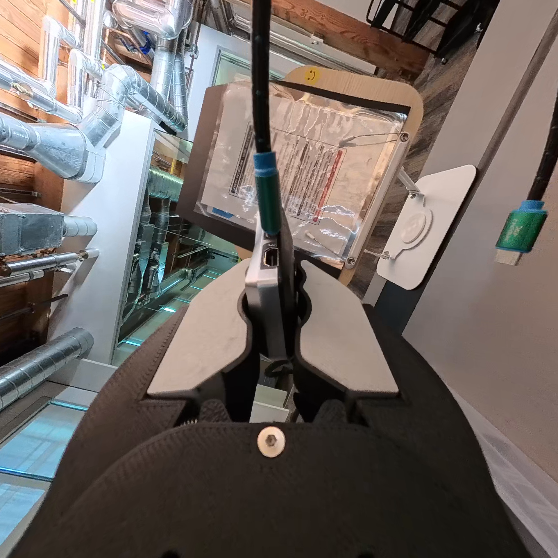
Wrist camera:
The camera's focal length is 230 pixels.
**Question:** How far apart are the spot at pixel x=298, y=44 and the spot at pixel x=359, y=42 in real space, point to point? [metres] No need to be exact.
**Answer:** 2.1

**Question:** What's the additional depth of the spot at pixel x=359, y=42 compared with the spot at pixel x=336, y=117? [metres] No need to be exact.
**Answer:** 1.9

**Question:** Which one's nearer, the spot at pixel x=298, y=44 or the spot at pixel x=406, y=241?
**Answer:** spot at pixel x=406, y=241

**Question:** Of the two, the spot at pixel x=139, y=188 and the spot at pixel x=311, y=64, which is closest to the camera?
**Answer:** spot at pixel x=139, y=188

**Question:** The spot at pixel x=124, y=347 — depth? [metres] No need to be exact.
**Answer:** 4.0

